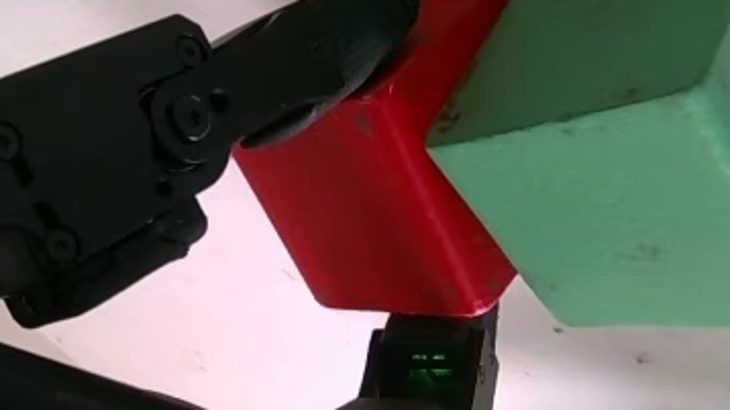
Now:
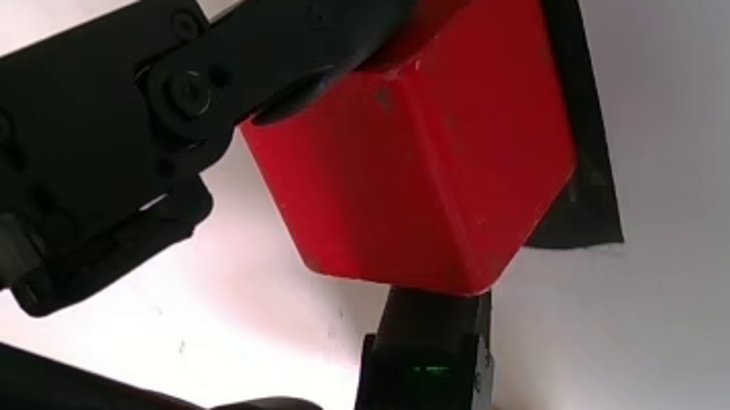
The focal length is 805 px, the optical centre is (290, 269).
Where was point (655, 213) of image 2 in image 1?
out of view
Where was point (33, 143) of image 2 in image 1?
on the gripper
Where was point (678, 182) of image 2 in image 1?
out of view
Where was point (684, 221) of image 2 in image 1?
out of view
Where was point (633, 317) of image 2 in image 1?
out of view
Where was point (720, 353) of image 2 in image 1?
out of view
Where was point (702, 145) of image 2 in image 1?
out of view
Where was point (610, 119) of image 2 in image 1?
out of view
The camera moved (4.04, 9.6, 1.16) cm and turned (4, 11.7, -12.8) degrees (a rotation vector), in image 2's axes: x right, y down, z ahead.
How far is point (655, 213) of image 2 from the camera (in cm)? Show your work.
Same point in image 1: out of view, so can't triangulate
Depth by eye ≈ 17.6 cm
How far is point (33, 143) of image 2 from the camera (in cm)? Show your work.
Same point in image 1: it moves with the camera, so can't triangulate
Depth by eye ≈ 8.4 cm
